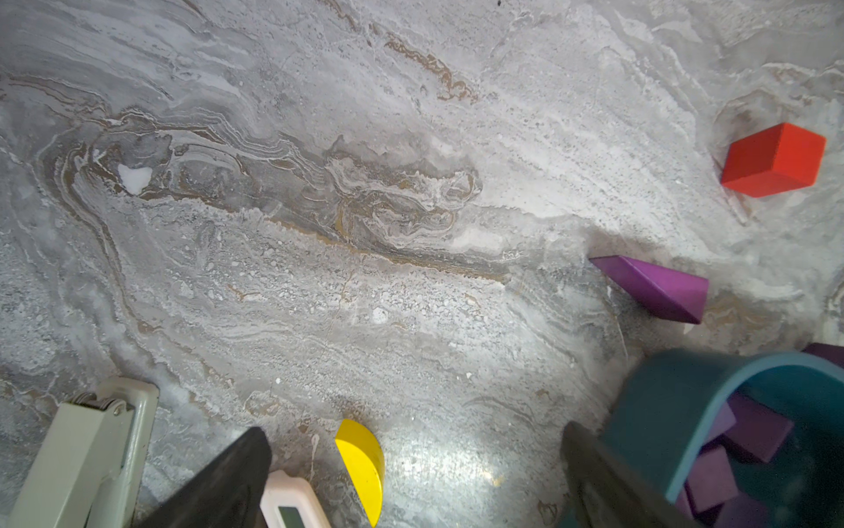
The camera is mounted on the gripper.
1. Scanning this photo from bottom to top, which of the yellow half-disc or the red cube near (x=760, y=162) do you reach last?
the red cube
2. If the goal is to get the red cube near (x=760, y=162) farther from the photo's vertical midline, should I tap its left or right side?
left
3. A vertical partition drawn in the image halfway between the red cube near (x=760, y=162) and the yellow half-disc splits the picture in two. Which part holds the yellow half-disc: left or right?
left
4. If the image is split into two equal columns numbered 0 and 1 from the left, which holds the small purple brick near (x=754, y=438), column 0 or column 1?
column 1
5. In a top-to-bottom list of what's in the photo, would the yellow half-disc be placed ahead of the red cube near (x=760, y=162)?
no
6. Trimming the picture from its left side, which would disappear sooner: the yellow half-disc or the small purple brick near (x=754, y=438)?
the yellow half-disc
